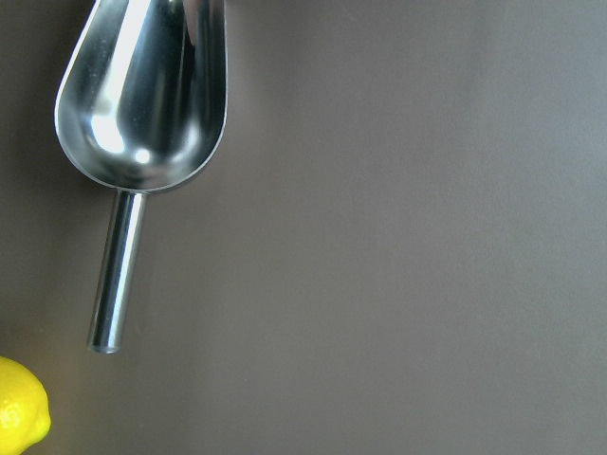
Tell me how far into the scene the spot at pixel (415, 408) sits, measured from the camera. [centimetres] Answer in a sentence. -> The depth is 33 cm.
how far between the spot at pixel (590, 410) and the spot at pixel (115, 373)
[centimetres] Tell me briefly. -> ~36 cm
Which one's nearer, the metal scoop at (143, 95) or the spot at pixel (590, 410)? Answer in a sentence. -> The metal scoop at (143, 95) is closest.
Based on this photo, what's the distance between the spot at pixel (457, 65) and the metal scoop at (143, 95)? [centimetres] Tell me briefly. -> roughly 21 cm
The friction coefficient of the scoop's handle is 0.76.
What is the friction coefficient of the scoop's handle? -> The friction coefficient of the scoop's handle is 0.76.
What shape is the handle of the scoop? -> A straight cylinder
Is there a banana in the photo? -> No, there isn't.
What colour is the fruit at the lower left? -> Yellow
